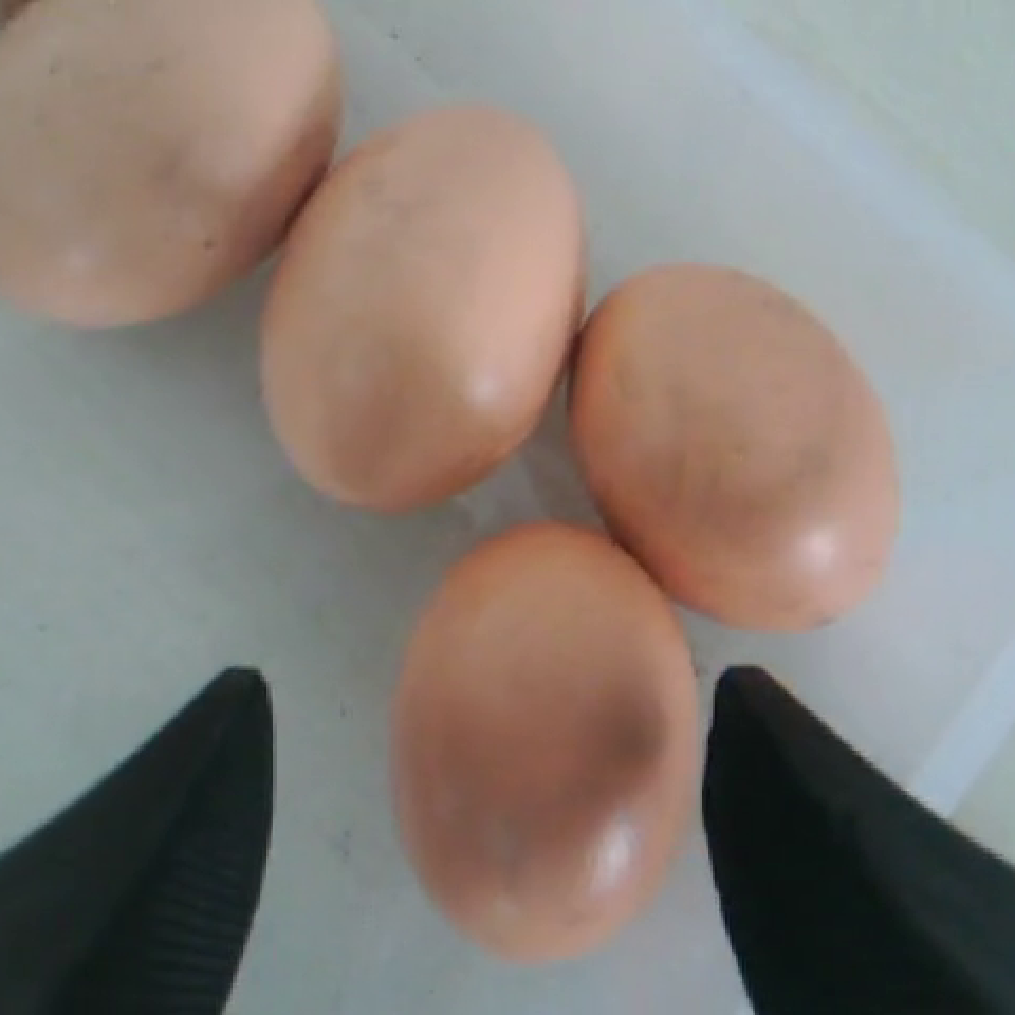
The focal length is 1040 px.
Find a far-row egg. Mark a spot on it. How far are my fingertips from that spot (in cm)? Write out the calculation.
Where the fingertips would meet: at (504, 739), depth ≈ 12.0 cm
Far-row egg: at (546, 741), depth ≈ 12.6 cm
Forward = object depth − fingertip depth = 12.6 − 12.0 = 0.6 cm
Right of the fingertips ≈ 0.5 cm
Down from the fingertips ≈ 0.2 cm
Total distance = √(forward² + right² + down²) = √(0.6² + 0.5² + 0.2²) = 0.8 cm
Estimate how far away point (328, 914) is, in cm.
16.0
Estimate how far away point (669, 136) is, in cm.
17.9
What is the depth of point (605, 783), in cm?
12.4
